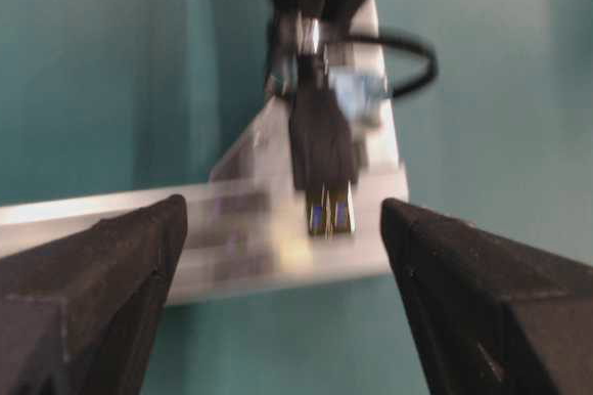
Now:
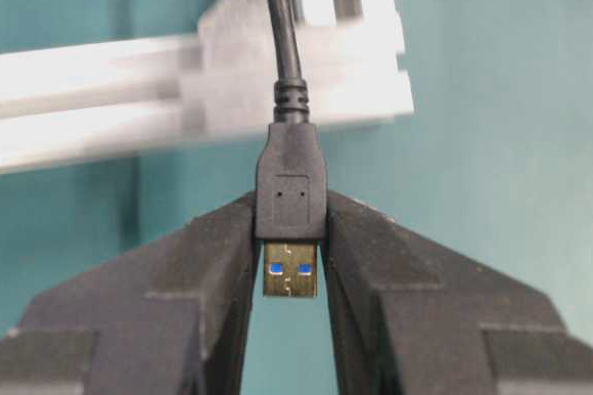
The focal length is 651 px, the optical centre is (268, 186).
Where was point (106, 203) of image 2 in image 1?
hidden
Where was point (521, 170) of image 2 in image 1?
hidden
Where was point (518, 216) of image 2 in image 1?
hidden
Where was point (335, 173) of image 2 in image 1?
[341, 313]
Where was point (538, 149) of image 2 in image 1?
hidden
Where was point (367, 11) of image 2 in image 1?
[373, 162]
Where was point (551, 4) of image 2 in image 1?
[548, 149]
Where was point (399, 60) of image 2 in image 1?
hidden
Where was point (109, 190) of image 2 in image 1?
hidden
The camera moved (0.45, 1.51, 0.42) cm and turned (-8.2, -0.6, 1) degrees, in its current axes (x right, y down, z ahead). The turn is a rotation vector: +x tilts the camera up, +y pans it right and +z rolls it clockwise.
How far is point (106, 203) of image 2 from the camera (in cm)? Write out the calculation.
In image 1: hidden, so can't triangulate
Estimated depth ≈ 21.2 cm
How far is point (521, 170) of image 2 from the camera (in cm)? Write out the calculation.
In image 1: hidden, so can't triangulate
Estimated depth ≈ 22.9 cm
